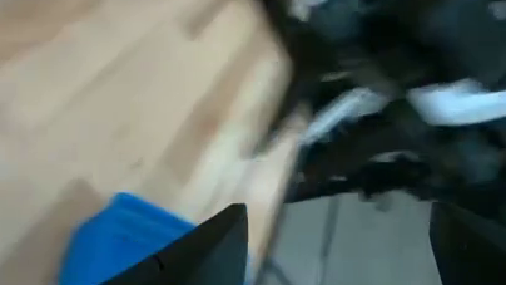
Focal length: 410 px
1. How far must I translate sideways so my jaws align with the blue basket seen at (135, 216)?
Left by 0.137 m.
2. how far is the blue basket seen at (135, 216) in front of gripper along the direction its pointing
~0.176 m.
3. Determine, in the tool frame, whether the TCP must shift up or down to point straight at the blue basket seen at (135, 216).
Down.
